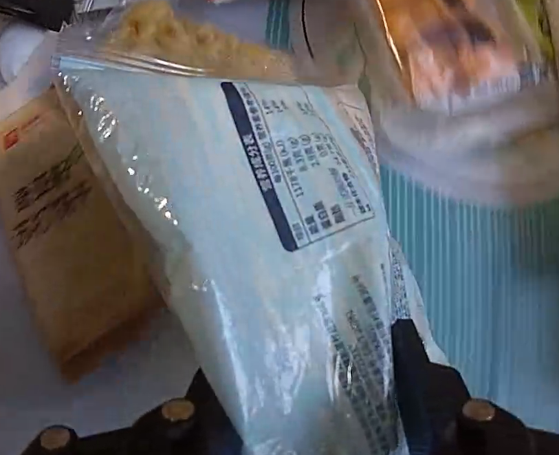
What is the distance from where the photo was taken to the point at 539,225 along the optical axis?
184 mm

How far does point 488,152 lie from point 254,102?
14.4 cm

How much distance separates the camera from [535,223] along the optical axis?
18.5cm

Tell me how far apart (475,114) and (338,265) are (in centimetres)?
14.5

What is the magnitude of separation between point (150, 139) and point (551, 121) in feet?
0.683

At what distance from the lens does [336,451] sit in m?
0.089

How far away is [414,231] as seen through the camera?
18.2cm

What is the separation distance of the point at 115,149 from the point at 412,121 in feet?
0.497

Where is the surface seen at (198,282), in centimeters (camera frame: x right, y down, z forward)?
(-1.6, 1.1, 8.1)

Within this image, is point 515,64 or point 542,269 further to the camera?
point 542,269

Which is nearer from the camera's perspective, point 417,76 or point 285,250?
point 285,250

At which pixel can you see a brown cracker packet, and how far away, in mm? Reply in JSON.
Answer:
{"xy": [71, 228], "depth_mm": 165}

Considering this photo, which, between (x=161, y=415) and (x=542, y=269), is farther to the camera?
(x=542, y=269)

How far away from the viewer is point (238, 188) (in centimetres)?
9.0

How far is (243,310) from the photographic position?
0.084 metres

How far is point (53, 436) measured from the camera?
0.070 metres

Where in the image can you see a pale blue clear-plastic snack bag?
[257, 194]

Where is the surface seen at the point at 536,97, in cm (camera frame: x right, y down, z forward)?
(13.4, -6.9, 18.4)

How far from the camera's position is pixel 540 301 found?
17.7cm
